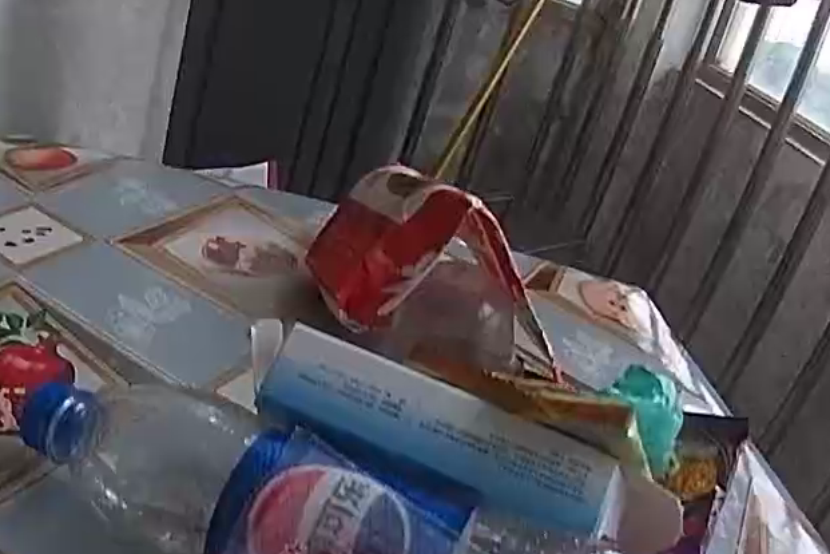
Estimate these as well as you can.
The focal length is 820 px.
Is the blue-white box at [433, 432] supposed to come closer to the camera or go farther from the camera to get to the dark cabinet at [312, 4]?
(a) farther
(b) closer
Answer: (a) farther
Which way does the dark cabinet at [312, 4] have to go in the picture to reach the blue-white box at [433, 432]? Up or down?
(a) down
(b) up
Answer: (a) down
Robot gripper fingers open to 7 cm: is the blue-white box at [433, 432] too wide to fit between them?
(a) No
(b) Yes
Answer: (a) No
Imagine sliding the red wrapper at [408, 260] to where the dark cabinet at [312, 4] is: how far left/right, up/down and forward/back does it go, by the camera's axes?
(a) left: 4 cm, then up: 45 cm, then forward: 63 cm
(b) left: 4 cm, then down: 45 cm, then forward: 63 cm
(c) right: 4 cm, then up: 45 cm, then forward: 63 cm
(d) right: 4 cm, then down: 45 cm, then forward: 63 cm
Answer: (a) left: 4 cm, then up: 45 cm, then forward: 63 cm
